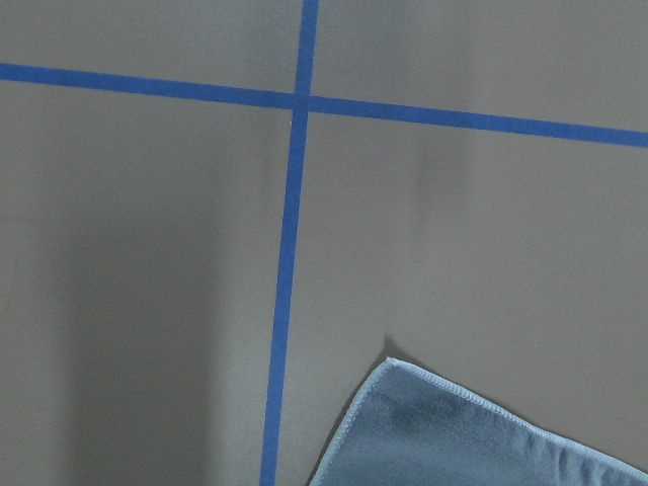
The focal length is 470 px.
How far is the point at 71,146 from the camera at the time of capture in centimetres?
28.9

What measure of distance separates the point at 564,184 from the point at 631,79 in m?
0.084

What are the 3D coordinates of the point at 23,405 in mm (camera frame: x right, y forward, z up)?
(-191, 295, -104)

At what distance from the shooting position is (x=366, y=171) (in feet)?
0.993

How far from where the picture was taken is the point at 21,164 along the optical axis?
288 mm

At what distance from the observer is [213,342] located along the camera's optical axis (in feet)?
0.988

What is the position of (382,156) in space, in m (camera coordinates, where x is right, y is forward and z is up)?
(0.037, 0.303, 0.055)

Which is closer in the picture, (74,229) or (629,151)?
(74,229)

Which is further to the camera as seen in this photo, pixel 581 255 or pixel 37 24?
pixel 581 255

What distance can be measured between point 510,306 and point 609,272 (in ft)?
0.236

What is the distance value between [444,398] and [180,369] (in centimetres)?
17.4

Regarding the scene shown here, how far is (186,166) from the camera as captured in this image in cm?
29.4

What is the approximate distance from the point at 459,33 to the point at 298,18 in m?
0.104

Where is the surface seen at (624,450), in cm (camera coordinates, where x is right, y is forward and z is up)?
(20.8, 32.5, -14.6)

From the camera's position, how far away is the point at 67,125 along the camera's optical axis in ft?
0.946

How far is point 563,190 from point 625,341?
0.372 ft

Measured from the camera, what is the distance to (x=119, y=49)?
0.944ft

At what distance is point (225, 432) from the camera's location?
12.00 inches

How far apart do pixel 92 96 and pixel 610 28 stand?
337 millimetres

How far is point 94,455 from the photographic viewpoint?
11.79 inches
